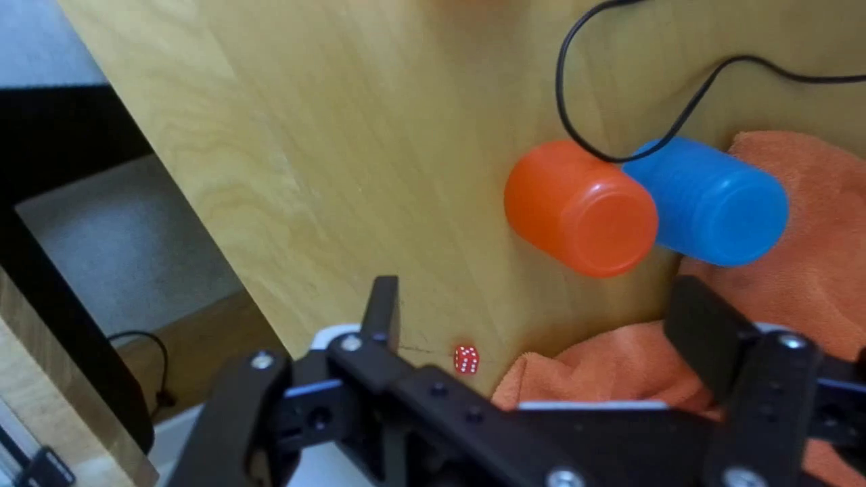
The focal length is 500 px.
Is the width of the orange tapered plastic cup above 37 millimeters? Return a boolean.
true

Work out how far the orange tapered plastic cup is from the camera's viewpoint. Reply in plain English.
Roughly 265 millimeters.

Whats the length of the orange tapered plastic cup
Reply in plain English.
102 millimeters or so.

